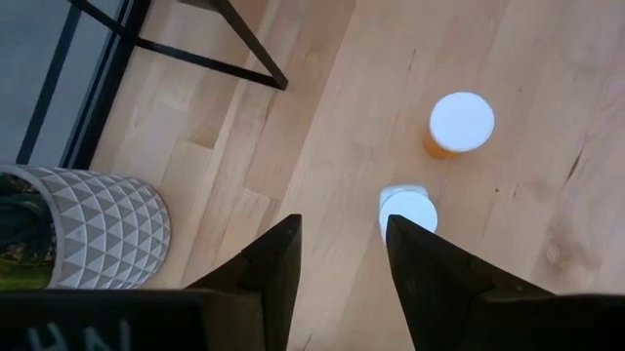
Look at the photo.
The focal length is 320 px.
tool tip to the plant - 234 mm.
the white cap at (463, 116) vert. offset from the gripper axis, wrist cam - 19 mm up.
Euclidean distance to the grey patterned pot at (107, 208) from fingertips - 241 mm.
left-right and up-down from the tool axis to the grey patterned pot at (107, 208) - 185 mm left / 58 mm down.
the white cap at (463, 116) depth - 234 mm.
